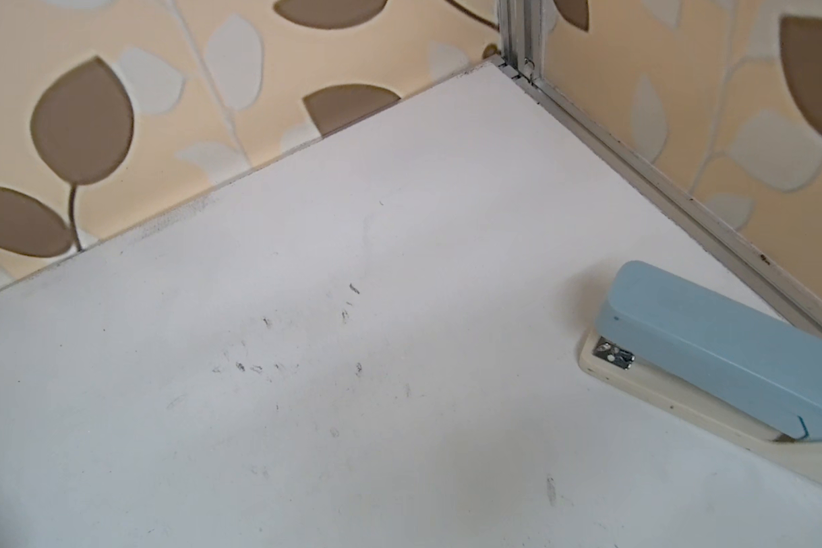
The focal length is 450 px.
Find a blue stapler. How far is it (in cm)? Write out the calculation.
Location: (780, 392)
Edges: (740, 445), (795, 328)
Apparent span = √((795 - 740)² + (445 - 328)²) = 129 px
Physical span ≈ 6.2 cm
Depth = focal length × physical span / apparent span = 450 × 6.2 / 129 = 21.6 cm
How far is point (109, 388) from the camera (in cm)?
35.1
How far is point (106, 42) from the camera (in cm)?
38.2
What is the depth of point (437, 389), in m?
0.295
